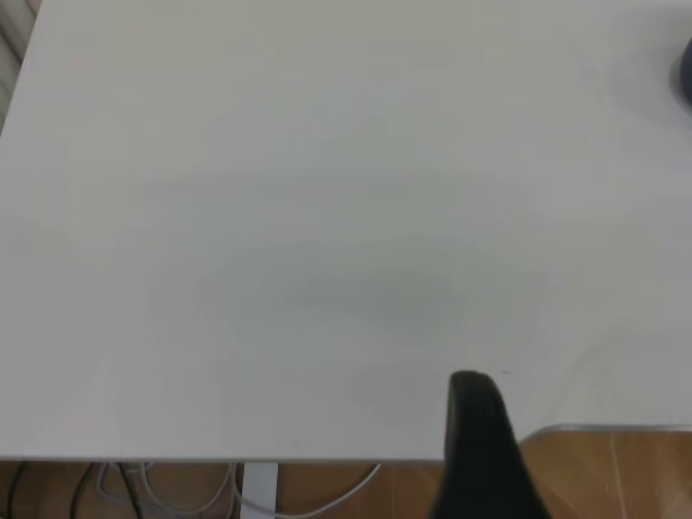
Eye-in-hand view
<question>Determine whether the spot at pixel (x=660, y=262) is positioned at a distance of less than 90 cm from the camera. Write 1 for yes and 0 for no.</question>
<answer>1</answer>
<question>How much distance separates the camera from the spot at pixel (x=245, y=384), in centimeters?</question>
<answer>47.4 cm or so.</answer>
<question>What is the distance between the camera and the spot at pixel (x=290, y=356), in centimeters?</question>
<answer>About 48.3 cm from the camera.</answer>
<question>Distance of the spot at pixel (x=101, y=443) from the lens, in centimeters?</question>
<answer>It's roughly 45.8 cm from the lens.</answer>
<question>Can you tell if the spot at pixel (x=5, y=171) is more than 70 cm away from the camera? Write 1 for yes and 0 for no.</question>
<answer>0</answer>
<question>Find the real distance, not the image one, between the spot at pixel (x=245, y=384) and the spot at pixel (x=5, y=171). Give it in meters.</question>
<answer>Roughly 0.284 m in a straight line.</answer>
